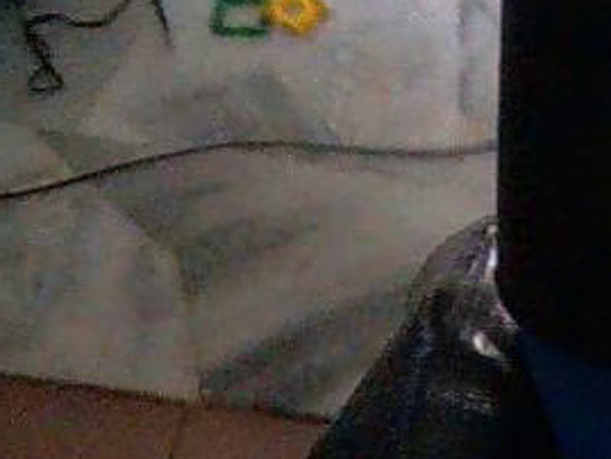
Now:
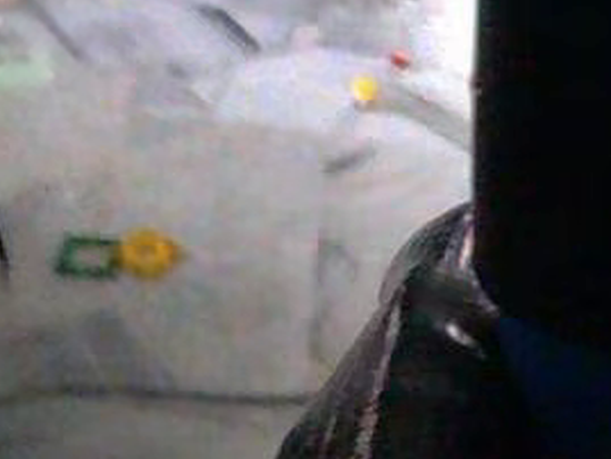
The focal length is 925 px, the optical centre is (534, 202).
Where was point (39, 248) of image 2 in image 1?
[194, 8]
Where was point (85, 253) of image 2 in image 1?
[236, 12]
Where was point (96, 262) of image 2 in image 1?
[248, 21]
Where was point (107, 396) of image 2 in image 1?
[276, 150]
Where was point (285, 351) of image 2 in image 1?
[435, 106]
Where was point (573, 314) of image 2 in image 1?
on the gripper
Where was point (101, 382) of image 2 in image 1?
[268, 137]
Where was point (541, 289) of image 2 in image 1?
on the gripper
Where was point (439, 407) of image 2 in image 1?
on the gripper
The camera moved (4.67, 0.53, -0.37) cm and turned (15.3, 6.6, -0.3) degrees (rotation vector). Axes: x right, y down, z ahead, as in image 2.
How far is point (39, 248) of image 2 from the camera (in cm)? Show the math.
Match in image 1: (194, 8)
Lens distortion: small
Without the rotation = (194, 8) rotated by (-15.3, -6.6, 0.3) degrees = (76, 253)
Parallax in x = 76 − 39 = 37 px
Pixels from centre = 76 − 534 = -458 px
Depth = (focal length × move right − pixels from centre × move ahead) / parallax = (925 × 4.67 − (-458) × (-0.37)) / 37 = (4319.75 − 169.46) / 37 = 4150.29 / 37 = 112.2 cm
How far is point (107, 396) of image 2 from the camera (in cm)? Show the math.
Match in image 1: (276, 150)
Lens distortion: small
Without the rotation = (276, 150) rotated by (-15.3, -6.6, 0.3) degrees = (149, 402)
Parallax in x = 149 − 107 = 42 px
Pixels from centre = 149 − 534 = -385 px
Depth = (focal length × move right − pixels from centre × move ahead) / parallax = (925 × 4.67 − (-385) × (-0.37)) / 42 = (4319.75 − 142.45) / 42 = 4177.3 / 42 = 99.5 cm
